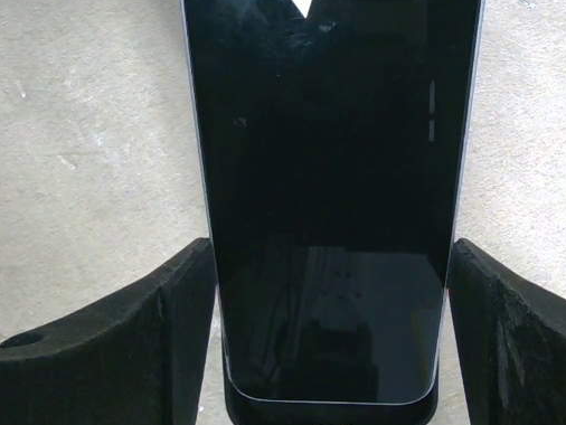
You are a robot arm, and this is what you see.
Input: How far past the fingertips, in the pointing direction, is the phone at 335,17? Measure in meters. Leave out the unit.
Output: 0.021
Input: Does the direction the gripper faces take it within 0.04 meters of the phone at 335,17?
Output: no
